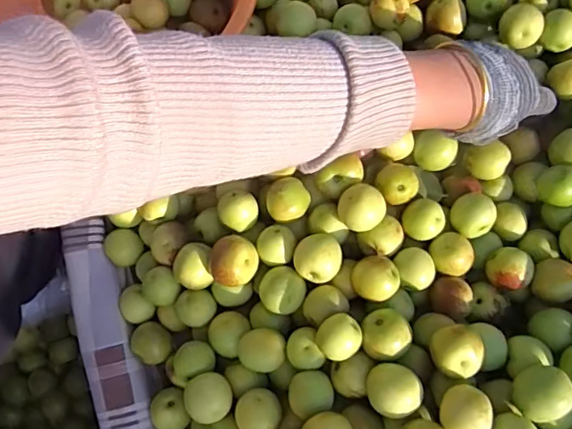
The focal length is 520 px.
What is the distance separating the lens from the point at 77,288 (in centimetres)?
43.6

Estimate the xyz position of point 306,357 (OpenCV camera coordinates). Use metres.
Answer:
(0.014, 0.100, 0.366)

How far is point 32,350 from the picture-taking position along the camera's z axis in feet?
2.12

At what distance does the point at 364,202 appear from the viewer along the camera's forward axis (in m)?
0.37

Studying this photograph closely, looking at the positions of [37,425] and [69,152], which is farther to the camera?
[37,425]

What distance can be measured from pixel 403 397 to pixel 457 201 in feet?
0.52

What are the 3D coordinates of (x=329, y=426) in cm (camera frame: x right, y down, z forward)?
(2.8, 13.6, 33.3)

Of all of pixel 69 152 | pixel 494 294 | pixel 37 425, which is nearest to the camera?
pixel 69 152

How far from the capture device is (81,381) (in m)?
0.65

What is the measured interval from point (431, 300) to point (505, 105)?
0.15 metres

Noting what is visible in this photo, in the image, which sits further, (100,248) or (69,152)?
(100,248)

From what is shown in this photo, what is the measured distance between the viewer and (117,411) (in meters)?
0.41

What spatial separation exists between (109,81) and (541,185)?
331mm

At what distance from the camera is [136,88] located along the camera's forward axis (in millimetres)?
217

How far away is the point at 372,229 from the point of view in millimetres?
384

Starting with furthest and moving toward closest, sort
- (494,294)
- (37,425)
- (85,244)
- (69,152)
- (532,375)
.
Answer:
(37,425)
(85,244)
(494,294)
(532,375)
(69,152)

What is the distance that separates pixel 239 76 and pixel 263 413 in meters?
0.23

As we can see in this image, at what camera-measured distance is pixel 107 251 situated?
446 millimetres

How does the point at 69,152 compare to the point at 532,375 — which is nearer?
the point at 69,152

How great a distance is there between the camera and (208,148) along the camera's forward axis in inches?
10.00

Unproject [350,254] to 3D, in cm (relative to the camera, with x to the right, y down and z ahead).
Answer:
(5.0, 3.1, 40.7)

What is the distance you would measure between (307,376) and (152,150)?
0.688 ft

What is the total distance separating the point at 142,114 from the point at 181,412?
27.2cm
